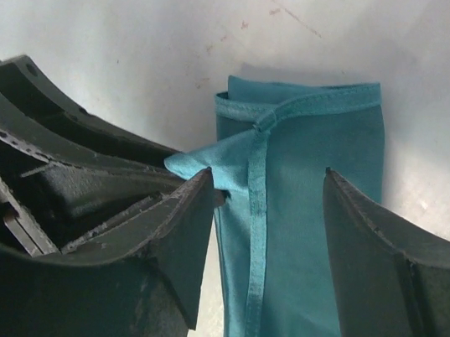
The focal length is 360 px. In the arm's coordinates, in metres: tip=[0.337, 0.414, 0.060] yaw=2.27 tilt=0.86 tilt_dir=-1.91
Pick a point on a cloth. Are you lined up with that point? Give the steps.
Cloth: pixel (293, 129)
Where the gripper would land if lowered straight down: (299, 161)
Gap right in the picture ≈ -0.003 m
Gap up in the picture ≈ 0.015 m
Picture right, in the arm's axes = (cos(yaw), sin(yaw)) = (cos(2.27), sin(2.27)) = (-0.644, 0.765)
Picture up, in the arm's axes = (-sin(yaw), cos(yaw)) = (-0.765, -0.644)
Move = gap right × picture right + gap up × picture up = -0.003 × (-0.644, 0.765) + 0.015 × (-0.765, -0.644) = (-0.010, -0.012) m
New position = tip + move = (0.337, 0.414) + (-0.010, -0.012) = (0.327, 0.402) m
Distance to move = √((-0.010)² + (-0.012)²) = 0.016 m
Lined up (within 0.02 m)? 0.016 < 0.02, so yes
